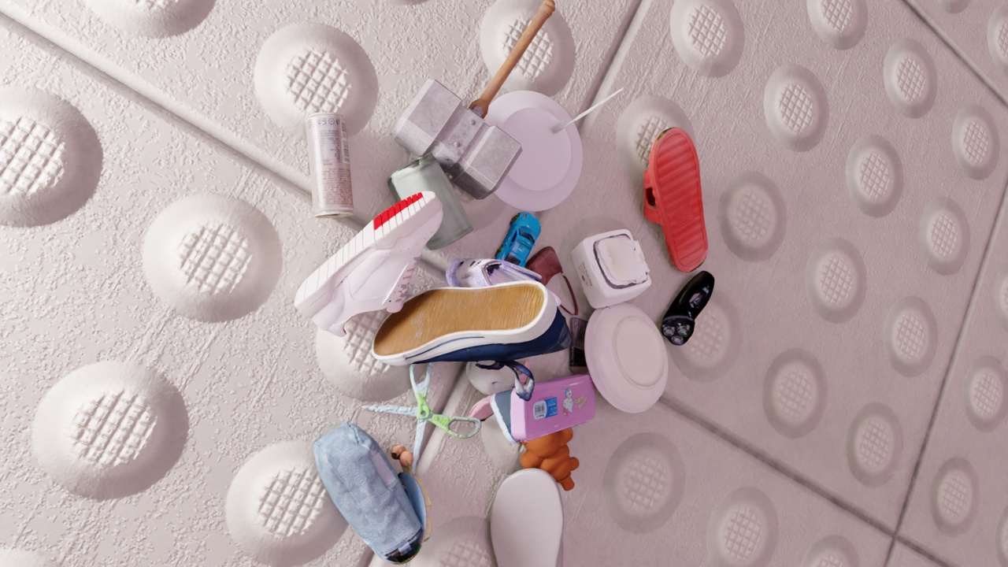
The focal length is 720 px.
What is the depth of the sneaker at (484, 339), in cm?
95.3
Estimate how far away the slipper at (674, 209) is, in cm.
120.8
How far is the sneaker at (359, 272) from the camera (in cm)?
95.2
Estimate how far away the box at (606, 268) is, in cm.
112.4
